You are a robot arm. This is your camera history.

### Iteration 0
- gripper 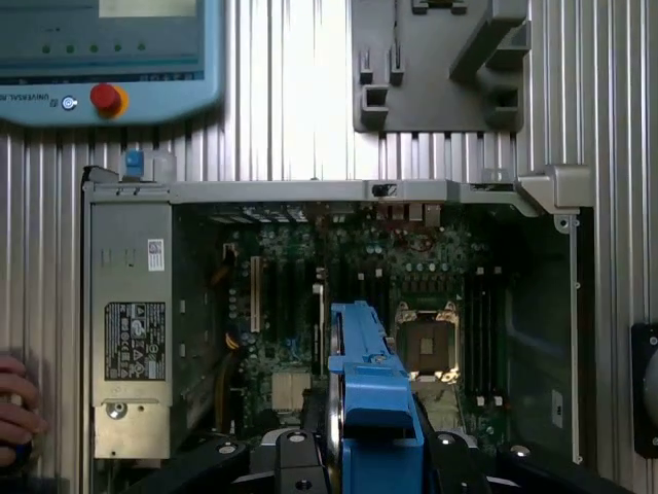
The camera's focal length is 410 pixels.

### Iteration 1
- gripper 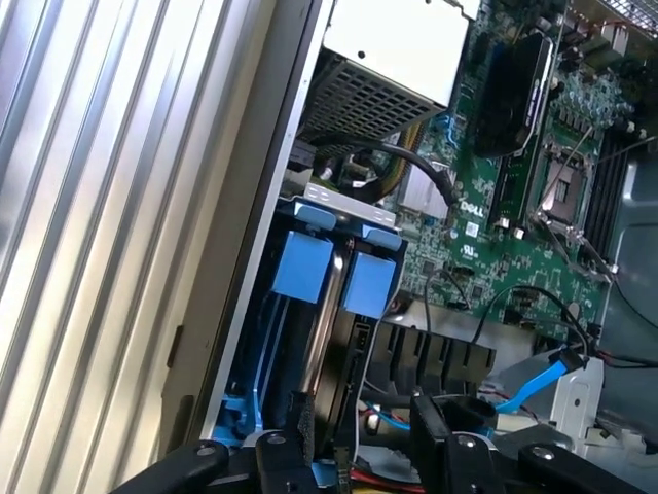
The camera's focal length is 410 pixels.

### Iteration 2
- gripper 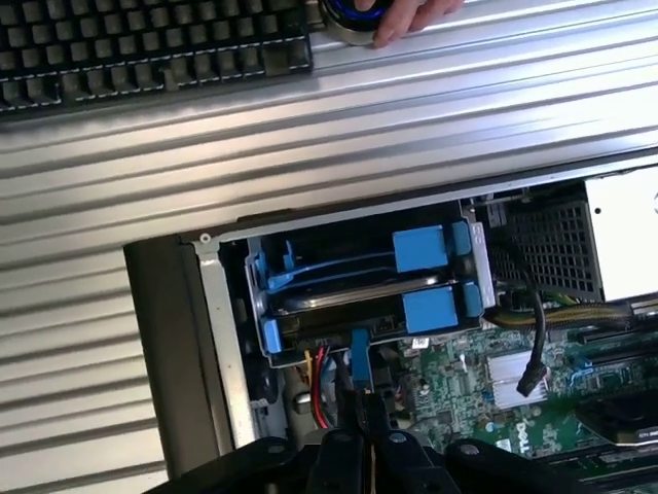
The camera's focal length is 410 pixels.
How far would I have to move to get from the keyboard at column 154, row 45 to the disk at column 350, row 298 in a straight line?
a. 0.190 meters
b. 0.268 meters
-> b.
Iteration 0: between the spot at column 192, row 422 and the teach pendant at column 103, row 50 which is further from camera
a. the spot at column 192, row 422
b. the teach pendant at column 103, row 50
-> b.
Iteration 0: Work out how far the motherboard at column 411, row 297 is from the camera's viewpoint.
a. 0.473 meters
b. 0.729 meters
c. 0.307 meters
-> a.
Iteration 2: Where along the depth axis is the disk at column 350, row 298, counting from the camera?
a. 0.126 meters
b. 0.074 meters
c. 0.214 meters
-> c.
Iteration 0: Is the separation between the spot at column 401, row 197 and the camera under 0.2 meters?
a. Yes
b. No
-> b.
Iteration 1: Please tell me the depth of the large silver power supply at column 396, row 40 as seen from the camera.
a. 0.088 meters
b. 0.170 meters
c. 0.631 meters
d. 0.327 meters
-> b.
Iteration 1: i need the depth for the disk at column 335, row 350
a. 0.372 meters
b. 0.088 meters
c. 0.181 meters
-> c.
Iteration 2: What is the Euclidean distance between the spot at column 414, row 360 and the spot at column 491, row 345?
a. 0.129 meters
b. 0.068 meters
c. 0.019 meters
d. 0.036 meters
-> b.
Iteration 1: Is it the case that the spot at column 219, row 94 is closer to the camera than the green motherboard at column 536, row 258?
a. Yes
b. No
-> a.
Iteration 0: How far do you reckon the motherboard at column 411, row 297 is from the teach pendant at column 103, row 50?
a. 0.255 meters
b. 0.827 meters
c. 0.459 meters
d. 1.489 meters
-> c.
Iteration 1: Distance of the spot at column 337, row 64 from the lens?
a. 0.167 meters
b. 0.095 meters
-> a.
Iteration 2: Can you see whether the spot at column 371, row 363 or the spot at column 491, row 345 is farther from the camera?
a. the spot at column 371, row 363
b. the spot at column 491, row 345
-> b.
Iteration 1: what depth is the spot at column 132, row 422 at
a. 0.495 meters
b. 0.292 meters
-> b.
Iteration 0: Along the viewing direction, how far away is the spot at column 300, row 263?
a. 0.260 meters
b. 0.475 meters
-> b.
